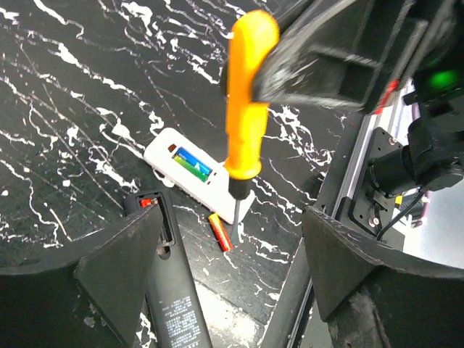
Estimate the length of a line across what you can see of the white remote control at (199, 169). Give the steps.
Actual size ≈ 5.0 cm
Edge pixels: (185, 191), (209, 156)
Apparent size = sqrt((209 - 185)^2 + (191 - 156)^2) = 42 px
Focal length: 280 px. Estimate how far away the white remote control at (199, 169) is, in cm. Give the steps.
Depth = focal length * actual size / apparent size = 280 * 5.0 / 42 = 33.3 cm
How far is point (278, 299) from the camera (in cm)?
32.2
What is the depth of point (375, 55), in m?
0.144
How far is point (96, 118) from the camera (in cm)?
31.0
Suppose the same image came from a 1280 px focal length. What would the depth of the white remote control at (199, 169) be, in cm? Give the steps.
Depth = focal length * actual size / apparent size = 1280 * 5.0 / 42 = 152.4 cm
